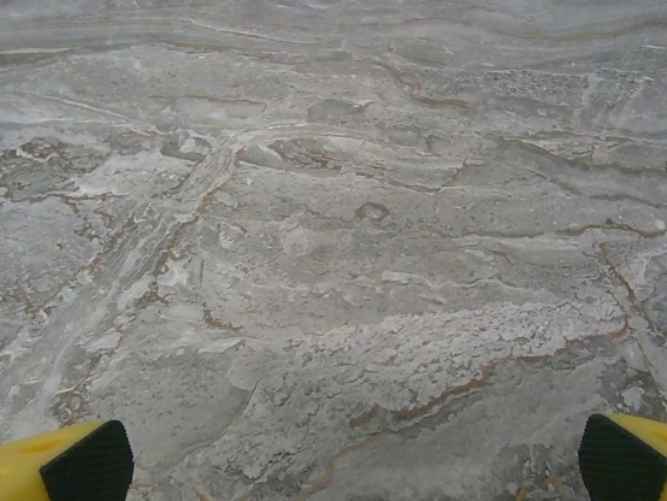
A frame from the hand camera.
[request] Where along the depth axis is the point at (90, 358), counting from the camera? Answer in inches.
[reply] The depth is 6.7 inches.
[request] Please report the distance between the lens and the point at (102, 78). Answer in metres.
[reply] That's 0.289 metres.
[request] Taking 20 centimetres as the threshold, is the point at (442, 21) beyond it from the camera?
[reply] yes
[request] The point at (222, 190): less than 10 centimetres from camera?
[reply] no
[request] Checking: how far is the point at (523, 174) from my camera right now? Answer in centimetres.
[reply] I'd estimate 22.2 centimetres.
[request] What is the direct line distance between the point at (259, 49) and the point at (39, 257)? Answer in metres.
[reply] Close to 0.182 metres.
